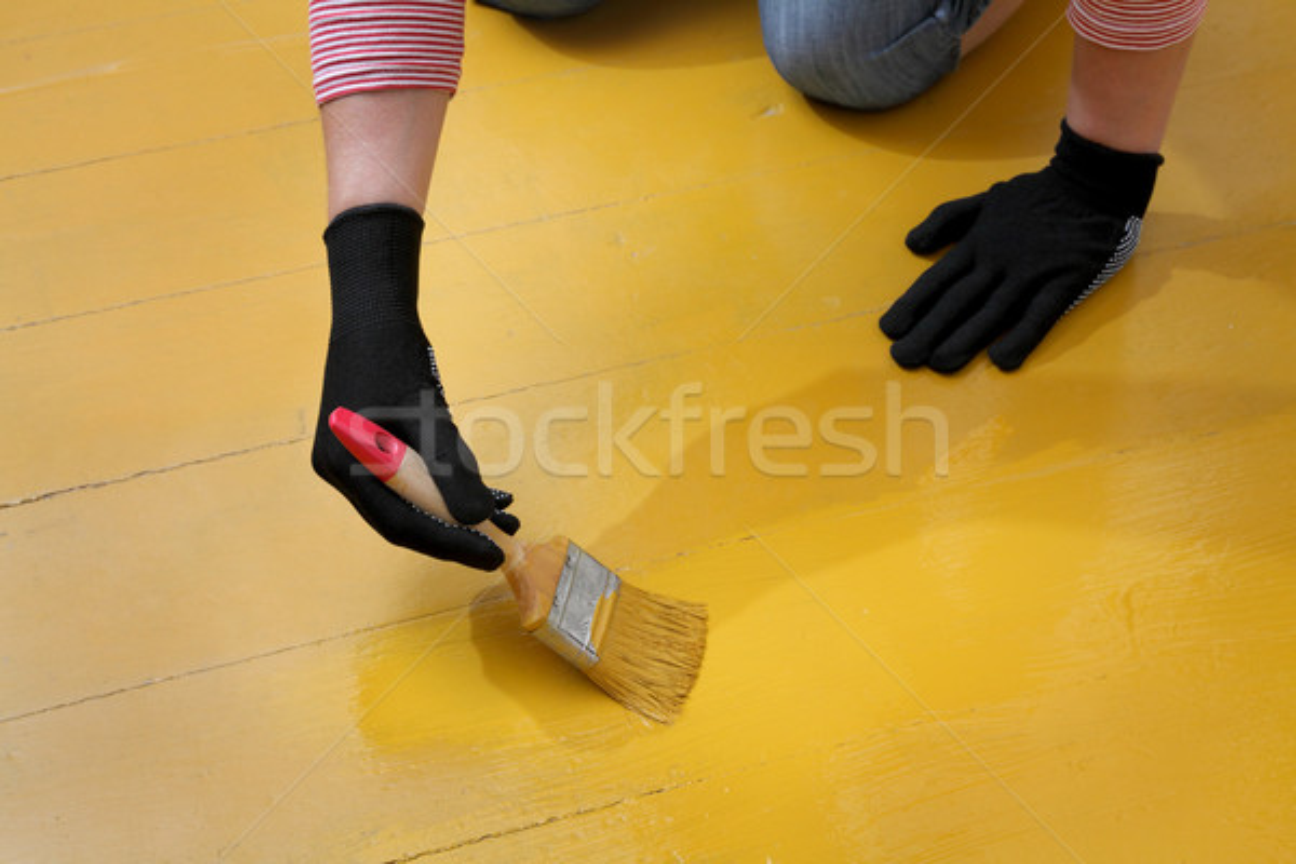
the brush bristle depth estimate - 86cm
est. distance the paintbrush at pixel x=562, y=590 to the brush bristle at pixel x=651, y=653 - 6cm
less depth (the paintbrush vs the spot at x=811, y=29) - the paintbrush
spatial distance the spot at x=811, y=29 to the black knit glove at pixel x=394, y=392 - 43cm
